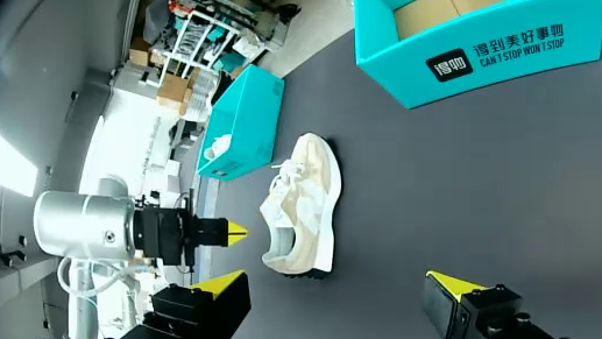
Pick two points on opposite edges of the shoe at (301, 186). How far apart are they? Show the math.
True size ≈ 27.6 cm
Edges: (292, 275), (307, 133)
Size in pixels = √((307 - 292)² + (275 - 133)²) = 143 px
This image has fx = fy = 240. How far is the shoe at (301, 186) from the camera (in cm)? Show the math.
Distance from the camera = focal length × true size / size in pixels = 240 × 27.6 / 143 = 46.3 cm
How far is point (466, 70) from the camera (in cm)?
28.0
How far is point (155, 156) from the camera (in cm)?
377.6
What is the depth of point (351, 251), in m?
0.42
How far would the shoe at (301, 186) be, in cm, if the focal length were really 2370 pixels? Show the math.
Distance from the camera = focal length × true size / size in pixels = 2370 × 27.6 / 143 = 457.4 cm
